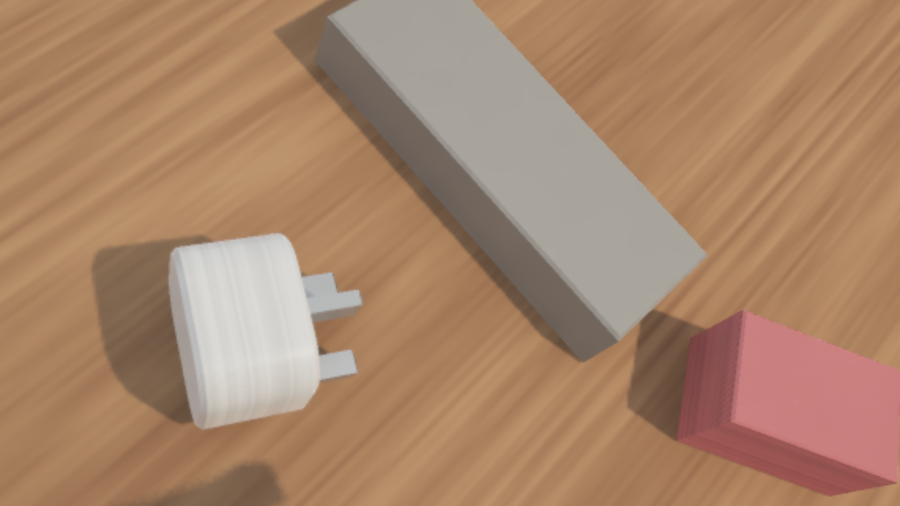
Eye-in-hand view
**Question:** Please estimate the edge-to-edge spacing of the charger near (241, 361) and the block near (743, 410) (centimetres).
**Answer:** 9.8

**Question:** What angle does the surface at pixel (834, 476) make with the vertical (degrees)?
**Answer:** 0

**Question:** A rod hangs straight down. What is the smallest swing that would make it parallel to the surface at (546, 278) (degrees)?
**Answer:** 0

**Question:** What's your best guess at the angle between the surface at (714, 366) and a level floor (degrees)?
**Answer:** 90

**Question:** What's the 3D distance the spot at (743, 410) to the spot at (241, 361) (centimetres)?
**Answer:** 13.4

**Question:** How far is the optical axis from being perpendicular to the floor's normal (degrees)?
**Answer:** 60

